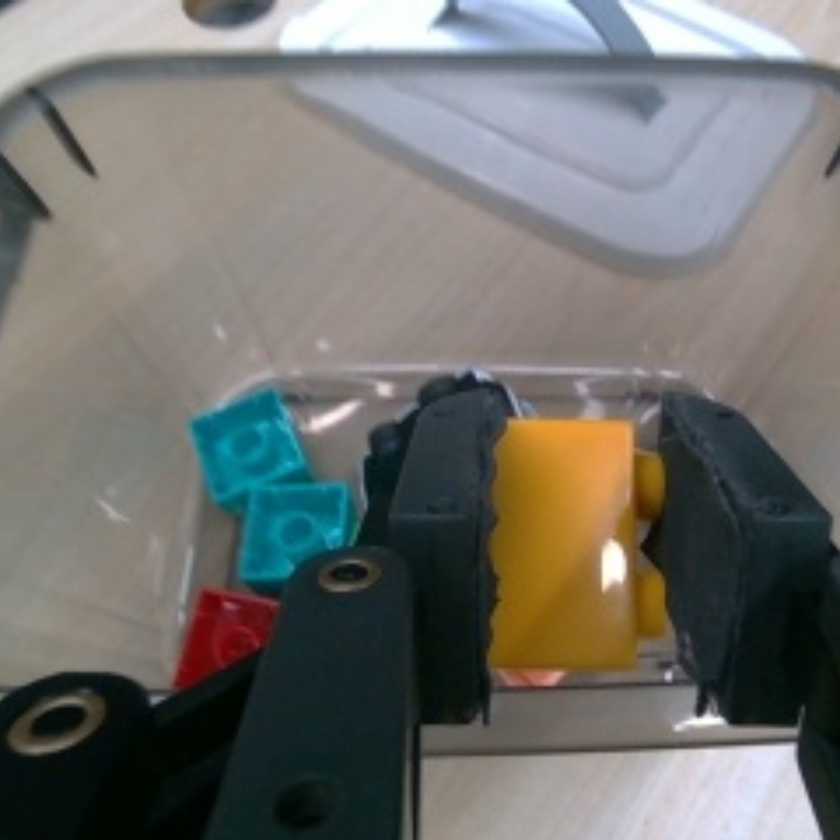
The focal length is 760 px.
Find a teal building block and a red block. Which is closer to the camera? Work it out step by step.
Teal building block: at (250, 453), depth ≈ 26.0 cm
Red block: at (229, 628), depth ≈ 22.7 cm
Compare the depths: 22.7 < 26.0
Closer to the camera: red block
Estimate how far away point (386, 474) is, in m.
0.254
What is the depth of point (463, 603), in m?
0.081
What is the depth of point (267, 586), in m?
0.238
